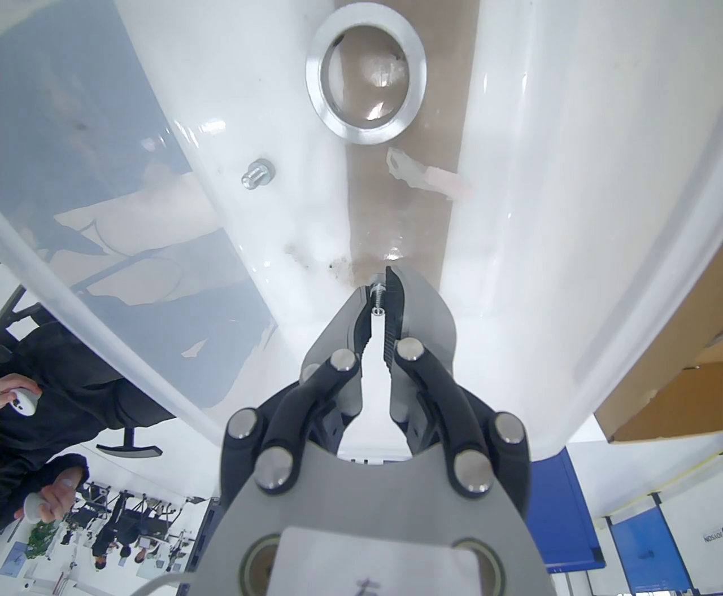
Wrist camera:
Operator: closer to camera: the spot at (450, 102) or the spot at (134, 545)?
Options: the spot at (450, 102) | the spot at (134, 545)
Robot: the spot at (450, 102)
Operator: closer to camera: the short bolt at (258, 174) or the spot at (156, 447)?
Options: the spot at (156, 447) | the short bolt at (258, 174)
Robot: the short bolt at (258, 174)
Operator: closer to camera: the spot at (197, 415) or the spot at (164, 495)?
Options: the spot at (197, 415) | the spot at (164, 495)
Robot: the spot at (197, 415)
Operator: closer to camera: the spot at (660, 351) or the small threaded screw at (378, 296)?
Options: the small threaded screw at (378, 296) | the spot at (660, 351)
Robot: the small threaded screw at (378, 296)
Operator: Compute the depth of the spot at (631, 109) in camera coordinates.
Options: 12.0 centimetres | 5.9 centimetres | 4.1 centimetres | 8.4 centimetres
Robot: 12.0 centimetres
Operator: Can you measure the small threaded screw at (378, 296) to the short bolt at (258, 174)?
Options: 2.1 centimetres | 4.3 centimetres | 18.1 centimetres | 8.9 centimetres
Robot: 8.9 centimetres
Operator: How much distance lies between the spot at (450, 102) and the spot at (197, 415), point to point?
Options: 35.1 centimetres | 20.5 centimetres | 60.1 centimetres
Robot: 20.5 centimetres
